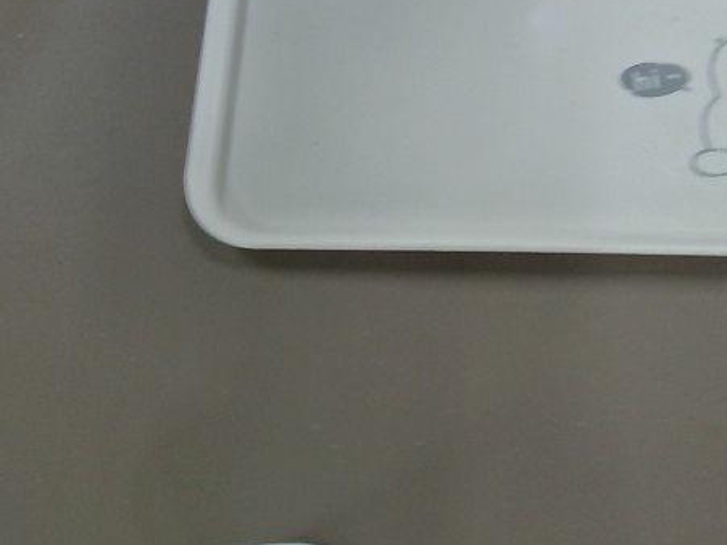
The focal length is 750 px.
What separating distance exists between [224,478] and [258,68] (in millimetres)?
185

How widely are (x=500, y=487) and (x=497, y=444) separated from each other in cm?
1.6

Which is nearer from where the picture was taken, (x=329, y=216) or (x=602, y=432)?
(x=602, y=432)

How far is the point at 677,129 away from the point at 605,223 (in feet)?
0.169

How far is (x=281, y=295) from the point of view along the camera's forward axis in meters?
0.326

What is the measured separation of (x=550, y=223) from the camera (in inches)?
12.23

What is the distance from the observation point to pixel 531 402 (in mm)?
299

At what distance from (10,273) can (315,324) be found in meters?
0.148

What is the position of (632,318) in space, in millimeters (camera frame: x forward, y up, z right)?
(298, -19, 108)

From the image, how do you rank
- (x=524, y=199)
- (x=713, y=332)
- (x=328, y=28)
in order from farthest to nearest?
1. (x=328, y=28)
2. (x=524, y=199)
3. (x=713, y=332)

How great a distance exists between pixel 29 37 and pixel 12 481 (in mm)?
215

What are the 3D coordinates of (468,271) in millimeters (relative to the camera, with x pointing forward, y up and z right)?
(314, 0, 44)

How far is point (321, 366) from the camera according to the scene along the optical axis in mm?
317

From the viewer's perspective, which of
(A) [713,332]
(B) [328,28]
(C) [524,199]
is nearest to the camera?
(A) [713,332]

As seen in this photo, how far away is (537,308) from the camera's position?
0.306 m

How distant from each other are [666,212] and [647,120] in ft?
0.136

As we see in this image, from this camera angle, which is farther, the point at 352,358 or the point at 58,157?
the point at 58,157

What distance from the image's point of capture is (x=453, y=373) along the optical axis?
1.006 ft

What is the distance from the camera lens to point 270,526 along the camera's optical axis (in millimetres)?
308

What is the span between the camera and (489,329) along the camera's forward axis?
0.307 m

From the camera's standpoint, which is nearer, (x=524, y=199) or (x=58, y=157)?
(x=524, y=199)

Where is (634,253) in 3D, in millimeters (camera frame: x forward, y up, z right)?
(302, 8, 111)

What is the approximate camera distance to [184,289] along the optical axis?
0.335m
